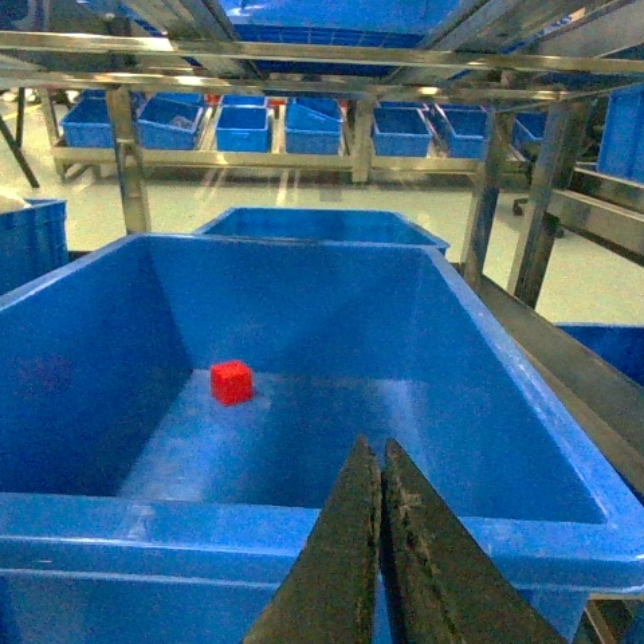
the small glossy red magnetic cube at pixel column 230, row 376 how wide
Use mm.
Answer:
46mm.
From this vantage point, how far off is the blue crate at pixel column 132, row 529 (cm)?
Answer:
17cm.
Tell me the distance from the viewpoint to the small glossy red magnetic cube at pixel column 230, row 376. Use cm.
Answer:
58cm.
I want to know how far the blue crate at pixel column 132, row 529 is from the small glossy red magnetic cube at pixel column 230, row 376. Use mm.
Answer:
413mm.
